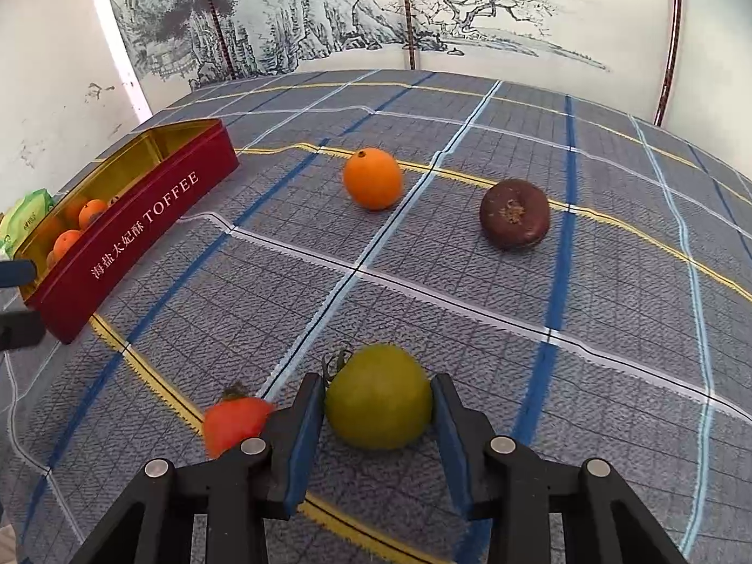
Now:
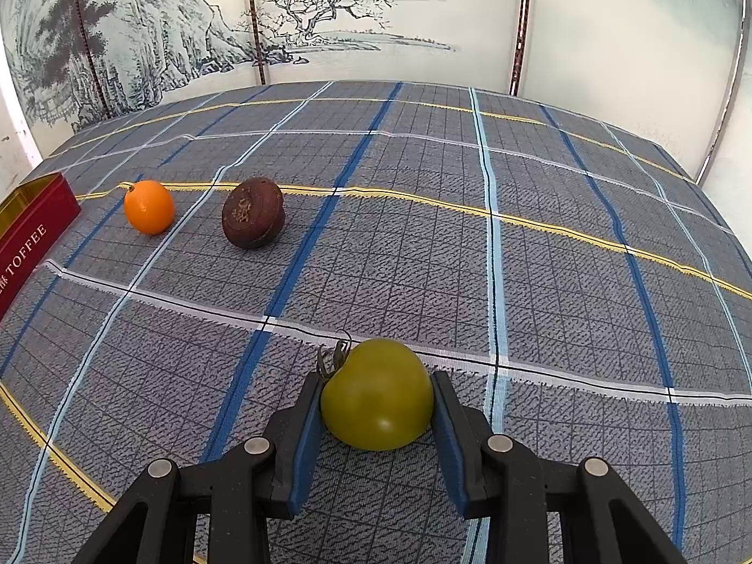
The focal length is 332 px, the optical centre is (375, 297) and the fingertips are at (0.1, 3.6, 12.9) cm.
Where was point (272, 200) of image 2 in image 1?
[545, 209]
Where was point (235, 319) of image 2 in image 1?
[515, 326]
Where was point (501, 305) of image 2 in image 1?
[705, 345]
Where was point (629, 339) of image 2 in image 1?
out of view
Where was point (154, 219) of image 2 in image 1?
[381, 194]
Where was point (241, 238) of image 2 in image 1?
[508, 240]
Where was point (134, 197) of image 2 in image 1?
[361, 166]
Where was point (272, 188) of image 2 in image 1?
[543, 196]
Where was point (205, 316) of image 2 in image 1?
[479, 317]
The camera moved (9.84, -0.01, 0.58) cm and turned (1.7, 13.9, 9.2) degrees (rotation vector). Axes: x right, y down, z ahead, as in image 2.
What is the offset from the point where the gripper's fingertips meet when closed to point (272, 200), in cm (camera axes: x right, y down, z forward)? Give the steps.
In image 1: (545, 209)
Lens distortion: too large to triangulate
Estimated depth ≈ 16.9 cm
Right of the camera ≈ -5.6 cm
Down from the camera ≈ -5.3 cm
Offset = (right, down, depth) - fingertips = (-5.6, -5.3, 16.9) - (0.1, 3.6, 12.9) = (-5.7, -8.9, 4.0) cm
Would the fingertips close on that exact spot? no
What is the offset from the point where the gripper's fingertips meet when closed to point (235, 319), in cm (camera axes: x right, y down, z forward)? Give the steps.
In image 1: (515, 326)
Lens distortion: too large to triangulate
Estimated depth ≈ 15.1 cm
Right of the camera ≈ -6.8 cm
Down from the camera ≈ 1.0 cm
Offset = (right, down, depth) - fingertips = (-6.8, 1.0, 15.1) - (0.1, 3.6, 12.9) = (-6.9, -2.6, 2.2) cm
Would the fingertips close on that exact spot? no
